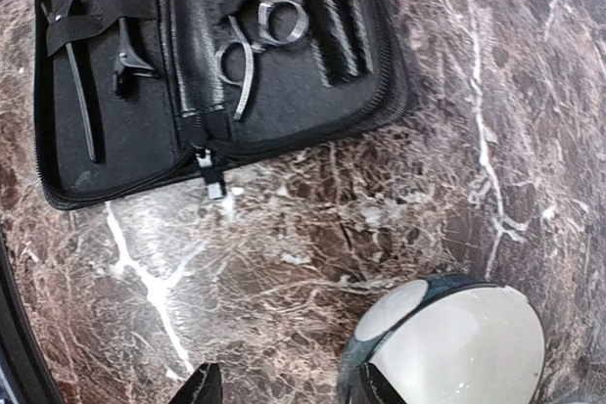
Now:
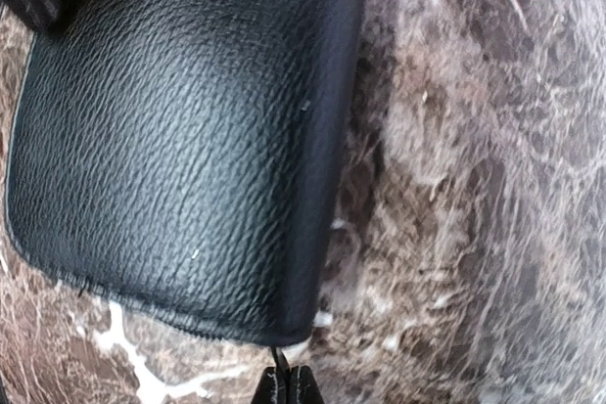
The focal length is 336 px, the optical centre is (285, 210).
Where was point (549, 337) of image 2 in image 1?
[392, 160]
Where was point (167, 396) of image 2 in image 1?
[168, 289]
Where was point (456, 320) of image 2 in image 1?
[316, 165]
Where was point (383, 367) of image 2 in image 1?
[285, 208]
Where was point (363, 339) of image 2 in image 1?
[265, 194]
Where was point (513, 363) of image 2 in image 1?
[373, 183]
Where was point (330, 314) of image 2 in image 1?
[240, 187]
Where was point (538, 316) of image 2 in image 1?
[374, 148]
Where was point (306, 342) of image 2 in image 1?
[234, 208]
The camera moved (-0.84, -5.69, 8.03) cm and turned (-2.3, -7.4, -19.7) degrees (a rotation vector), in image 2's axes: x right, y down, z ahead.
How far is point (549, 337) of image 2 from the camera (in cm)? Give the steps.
Match in image 1: (392, 160)
Lens distortion: too large to triangulate
Estimated depth ~ 9.2 cm
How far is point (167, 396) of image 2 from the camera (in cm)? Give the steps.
Match in image 1: (168, 289)
Lens distortion: too large to triangulate
Estimated depth ~ 11.3 cm
